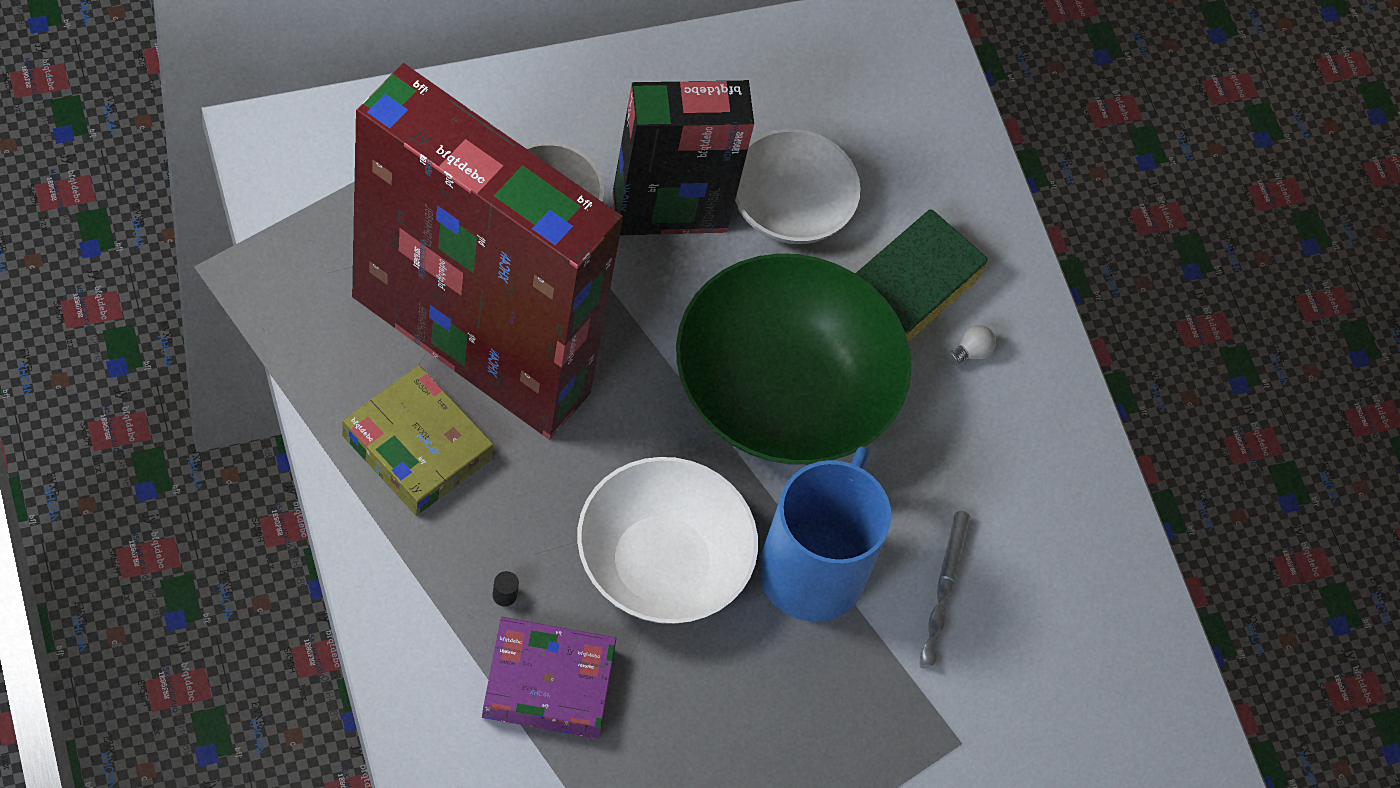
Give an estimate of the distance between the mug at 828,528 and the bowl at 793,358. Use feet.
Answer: 0.5
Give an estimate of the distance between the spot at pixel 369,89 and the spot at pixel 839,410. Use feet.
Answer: 1.5
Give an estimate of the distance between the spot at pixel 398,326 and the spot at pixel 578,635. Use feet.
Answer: 1.0
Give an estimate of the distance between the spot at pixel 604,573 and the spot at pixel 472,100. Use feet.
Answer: 1.4
